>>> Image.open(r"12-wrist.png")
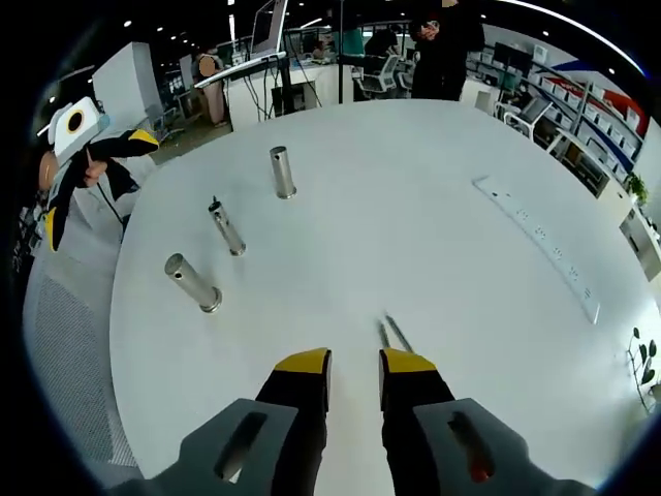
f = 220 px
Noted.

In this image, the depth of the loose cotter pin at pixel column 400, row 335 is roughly 0.16 metres.
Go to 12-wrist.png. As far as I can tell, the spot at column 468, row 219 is 0.24 metres from the camera.
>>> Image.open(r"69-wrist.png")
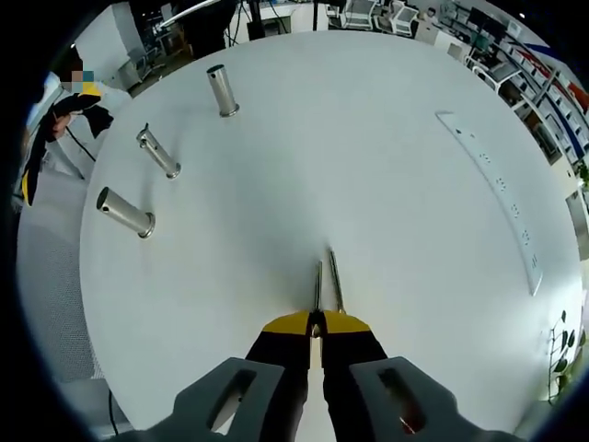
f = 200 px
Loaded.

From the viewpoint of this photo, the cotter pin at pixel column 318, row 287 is 0.13 metres away.
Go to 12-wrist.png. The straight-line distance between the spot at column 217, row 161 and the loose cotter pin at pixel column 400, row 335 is 0.42 metres.
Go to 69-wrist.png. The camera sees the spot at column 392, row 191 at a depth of 0.16 metres.
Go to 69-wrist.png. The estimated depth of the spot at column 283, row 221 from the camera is 0.15 metres.
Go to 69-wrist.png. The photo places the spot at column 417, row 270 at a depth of 0.13 metres.
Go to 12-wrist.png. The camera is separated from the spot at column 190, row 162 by 0.36 metres.
